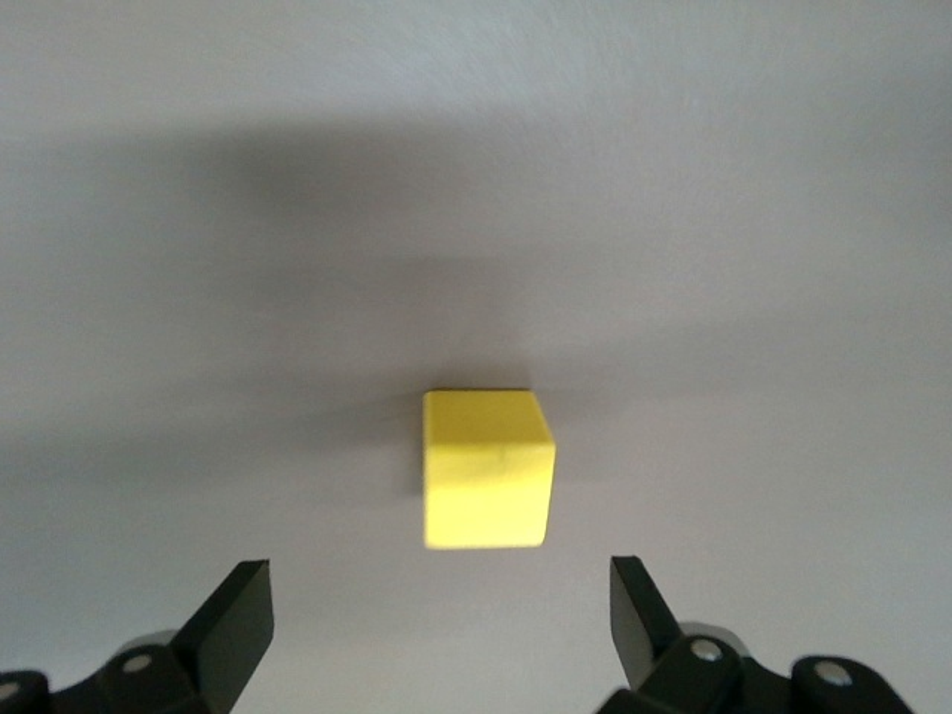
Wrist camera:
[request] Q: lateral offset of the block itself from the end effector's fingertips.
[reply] 15 mm to the right
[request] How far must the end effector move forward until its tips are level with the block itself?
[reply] approximately 53 mm
